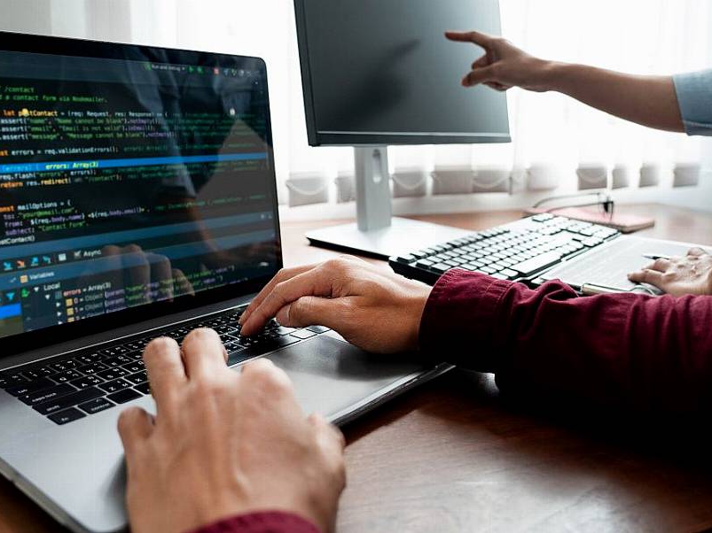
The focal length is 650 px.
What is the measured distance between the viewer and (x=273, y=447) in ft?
1.18

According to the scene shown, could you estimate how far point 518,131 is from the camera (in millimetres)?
1598

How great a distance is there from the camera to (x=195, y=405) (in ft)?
1.27

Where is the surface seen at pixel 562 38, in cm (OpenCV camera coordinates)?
(50, -56, 160)

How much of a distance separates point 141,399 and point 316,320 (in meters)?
0.17

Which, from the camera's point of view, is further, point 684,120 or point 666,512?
point 684,120

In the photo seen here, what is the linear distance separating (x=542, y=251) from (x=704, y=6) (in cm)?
123

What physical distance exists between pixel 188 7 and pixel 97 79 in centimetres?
66

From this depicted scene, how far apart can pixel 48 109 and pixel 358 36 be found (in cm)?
57

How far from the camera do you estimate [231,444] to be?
0.35m

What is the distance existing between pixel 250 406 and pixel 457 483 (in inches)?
5.6

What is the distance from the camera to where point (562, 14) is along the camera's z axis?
1.59 meters

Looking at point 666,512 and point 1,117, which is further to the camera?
point 1,117

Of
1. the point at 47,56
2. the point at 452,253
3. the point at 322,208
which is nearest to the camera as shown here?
the point at 47,56

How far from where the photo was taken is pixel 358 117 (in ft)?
3.42

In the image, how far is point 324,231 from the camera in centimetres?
122

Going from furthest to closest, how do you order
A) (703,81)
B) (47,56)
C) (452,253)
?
1. (703,81)
2. (452,253)
3. (47,56)

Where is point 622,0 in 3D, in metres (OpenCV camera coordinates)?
(0.67, -0.67, 1.65)

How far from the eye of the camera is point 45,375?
0.53 meters

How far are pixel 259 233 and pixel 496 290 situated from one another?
0.33 meters

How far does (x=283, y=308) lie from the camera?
60 centimetres

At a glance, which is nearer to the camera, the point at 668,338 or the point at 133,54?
the point at 668,338

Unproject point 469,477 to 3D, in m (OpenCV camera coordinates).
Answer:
(0.07, 0.14, 0.42)
